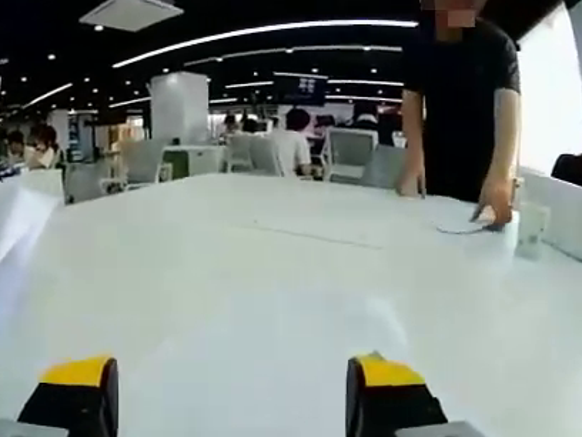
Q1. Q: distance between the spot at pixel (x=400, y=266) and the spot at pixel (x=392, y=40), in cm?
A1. 533.2 cm.

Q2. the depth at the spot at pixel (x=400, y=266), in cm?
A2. 39.1 cm.

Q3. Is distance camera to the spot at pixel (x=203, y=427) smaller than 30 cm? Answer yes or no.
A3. Yes.

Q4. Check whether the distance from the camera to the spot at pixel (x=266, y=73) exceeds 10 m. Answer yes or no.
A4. No.

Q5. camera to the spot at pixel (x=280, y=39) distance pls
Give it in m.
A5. 4.580 m.

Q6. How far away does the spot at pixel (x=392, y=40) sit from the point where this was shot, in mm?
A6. 4364 mm.

